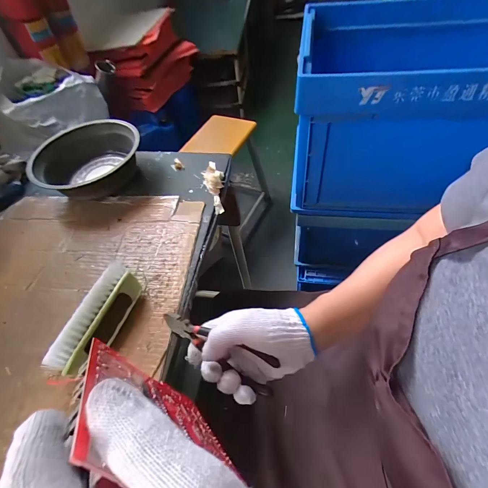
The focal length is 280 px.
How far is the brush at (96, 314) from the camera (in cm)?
33.9
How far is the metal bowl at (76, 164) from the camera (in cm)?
53.6
